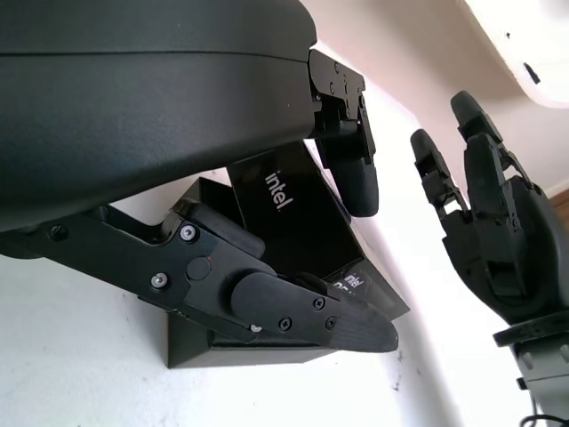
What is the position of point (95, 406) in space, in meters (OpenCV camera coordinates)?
(-0.067, 0.070, 0.123)

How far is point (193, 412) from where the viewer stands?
14.6cm

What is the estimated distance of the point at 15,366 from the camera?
0.114m

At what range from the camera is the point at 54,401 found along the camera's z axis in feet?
0.382

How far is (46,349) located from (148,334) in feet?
0.119

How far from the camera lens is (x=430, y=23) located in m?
0.519

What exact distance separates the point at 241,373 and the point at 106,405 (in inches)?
2.47

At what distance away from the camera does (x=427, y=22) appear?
20.38 inches

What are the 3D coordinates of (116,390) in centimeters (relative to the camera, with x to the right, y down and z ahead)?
(-6.3, 6.8, 13.0)

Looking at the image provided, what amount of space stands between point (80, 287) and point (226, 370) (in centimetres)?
7.5

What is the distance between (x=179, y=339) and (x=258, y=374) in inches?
2.08

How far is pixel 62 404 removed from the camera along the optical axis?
0.386 ft

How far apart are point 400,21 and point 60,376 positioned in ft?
1.893

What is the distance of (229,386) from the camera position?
6.41 inches

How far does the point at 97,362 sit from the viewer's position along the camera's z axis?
0.129 metres

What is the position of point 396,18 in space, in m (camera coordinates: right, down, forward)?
(0.165, -0.283, 0.510)

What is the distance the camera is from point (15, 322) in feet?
0.391

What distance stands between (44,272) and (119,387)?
5.2cm
